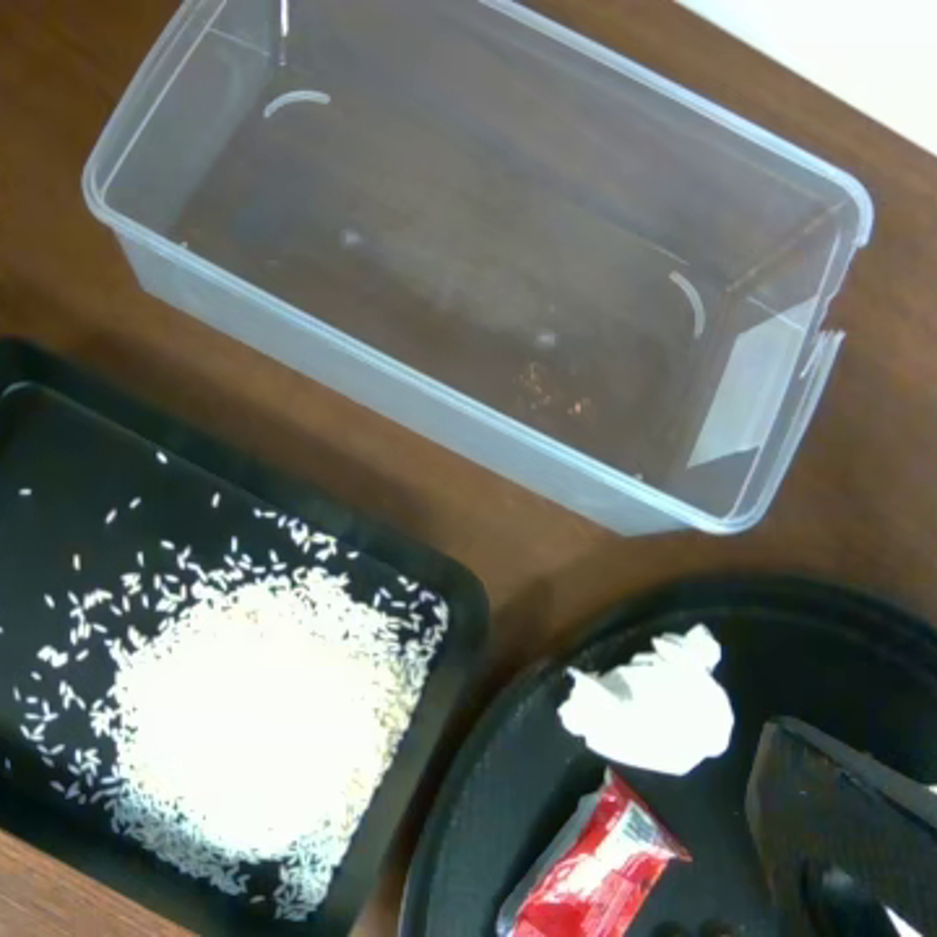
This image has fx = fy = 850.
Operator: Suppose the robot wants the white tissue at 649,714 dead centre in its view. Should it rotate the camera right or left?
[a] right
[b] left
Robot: a
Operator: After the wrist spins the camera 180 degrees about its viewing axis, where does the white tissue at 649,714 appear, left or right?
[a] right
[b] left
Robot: b
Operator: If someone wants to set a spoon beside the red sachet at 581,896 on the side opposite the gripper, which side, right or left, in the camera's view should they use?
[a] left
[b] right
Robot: b
